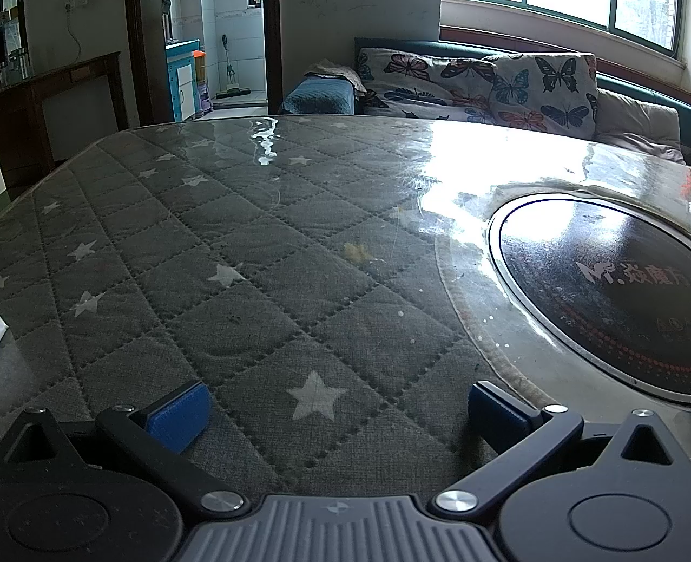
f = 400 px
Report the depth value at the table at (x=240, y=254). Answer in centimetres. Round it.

25 centimetres, roughly.

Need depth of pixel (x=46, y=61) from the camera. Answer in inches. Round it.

The depth is 67 inches.

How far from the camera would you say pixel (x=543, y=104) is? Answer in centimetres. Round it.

Looks like 156 centimetres.

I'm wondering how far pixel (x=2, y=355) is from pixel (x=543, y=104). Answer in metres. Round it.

Around 1.96 metres, point to point.

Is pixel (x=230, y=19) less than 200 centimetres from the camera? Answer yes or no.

No.

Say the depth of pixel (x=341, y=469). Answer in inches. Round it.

Approximately 5 inches.

